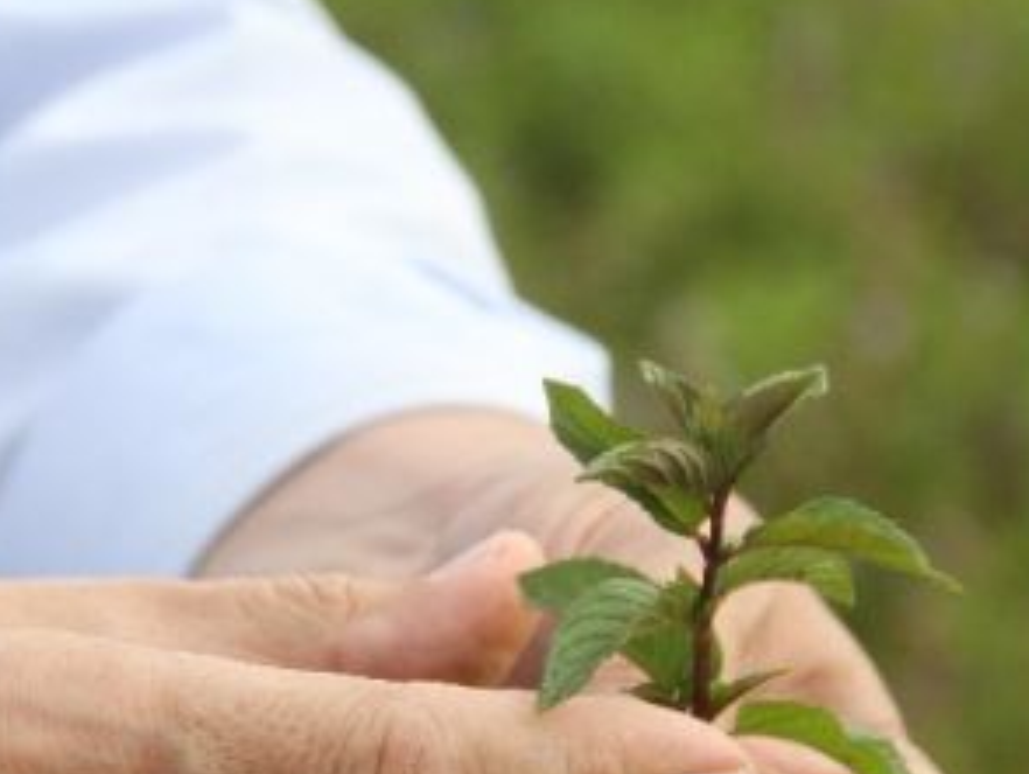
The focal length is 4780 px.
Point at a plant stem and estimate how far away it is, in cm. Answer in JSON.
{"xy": [708, 607], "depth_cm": 65.8}
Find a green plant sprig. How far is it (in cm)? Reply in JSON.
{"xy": [691, 607], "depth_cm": 65.7}
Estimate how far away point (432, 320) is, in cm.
75.2
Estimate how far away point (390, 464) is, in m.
0.734
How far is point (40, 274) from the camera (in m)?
0.772
